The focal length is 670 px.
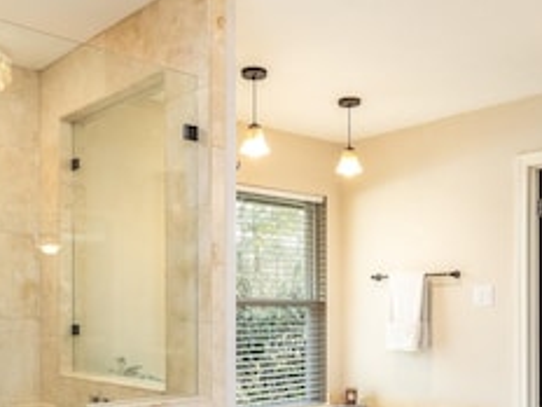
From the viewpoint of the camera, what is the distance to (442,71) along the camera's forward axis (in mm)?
3737

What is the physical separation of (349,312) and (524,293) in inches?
53.9

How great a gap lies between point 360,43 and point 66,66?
141cm

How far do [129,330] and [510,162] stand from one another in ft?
8.80

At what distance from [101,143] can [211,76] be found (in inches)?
21.4

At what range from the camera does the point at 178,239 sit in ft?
8.48

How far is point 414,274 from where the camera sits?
14.7ft

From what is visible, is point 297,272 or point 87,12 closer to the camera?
point 87,12

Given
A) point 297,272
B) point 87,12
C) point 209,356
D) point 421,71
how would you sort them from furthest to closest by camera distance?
point 297,272, point 421,71, point 87,12, point 209,356

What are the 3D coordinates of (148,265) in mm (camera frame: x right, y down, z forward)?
(-484, 256, 2639)

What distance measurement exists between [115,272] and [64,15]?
1176 millimetres

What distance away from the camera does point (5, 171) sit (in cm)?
249

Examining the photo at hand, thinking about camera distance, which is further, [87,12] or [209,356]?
[87,12]

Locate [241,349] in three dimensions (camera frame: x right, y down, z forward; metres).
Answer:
(-0.20, 0.99, 4.39)

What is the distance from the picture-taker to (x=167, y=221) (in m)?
2.63

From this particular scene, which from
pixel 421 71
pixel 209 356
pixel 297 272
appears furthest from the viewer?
pixel 297 272

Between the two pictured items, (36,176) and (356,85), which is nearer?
(36,176)

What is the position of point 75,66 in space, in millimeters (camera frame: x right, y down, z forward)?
(-759, -511, 2727)

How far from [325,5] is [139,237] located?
1253mm

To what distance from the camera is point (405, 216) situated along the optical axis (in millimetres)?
4691

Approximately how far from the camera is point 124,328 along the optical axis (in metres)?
2.60

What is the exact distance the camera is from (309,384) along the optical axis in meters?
4.76

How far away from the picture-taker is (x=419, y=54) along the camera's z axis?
3.51m
